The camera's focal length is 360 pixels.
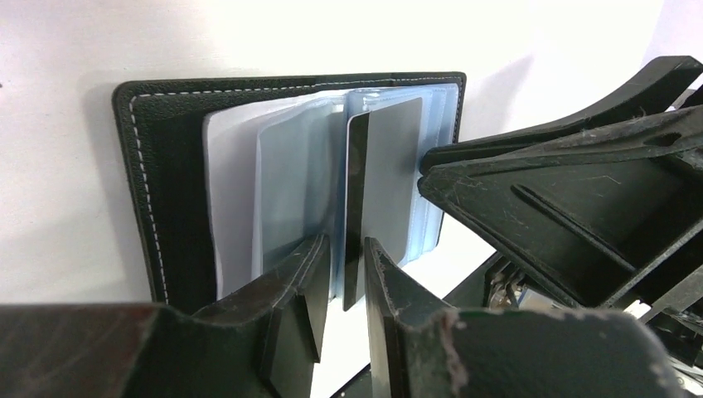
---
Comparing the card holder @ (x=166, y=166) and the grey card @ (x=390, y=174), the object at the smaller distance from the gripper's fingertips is the grey card.
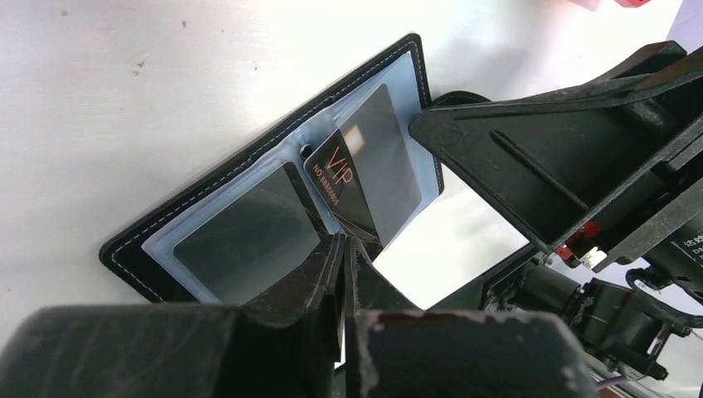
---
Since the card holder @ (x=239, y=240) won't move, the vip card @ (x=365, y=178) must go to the left in the image to meet it.
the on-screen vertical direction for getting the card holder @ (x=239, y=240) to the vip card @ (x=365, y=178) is up
